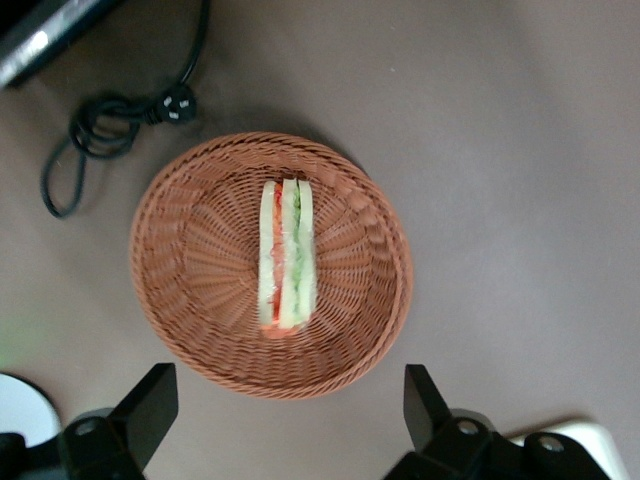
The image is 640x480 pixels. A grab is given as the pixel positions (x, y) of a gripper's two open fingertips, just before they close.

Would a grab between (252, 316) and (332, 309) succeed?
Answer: Yes

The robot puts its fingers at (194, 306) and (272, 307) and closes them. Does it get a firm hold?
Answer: No

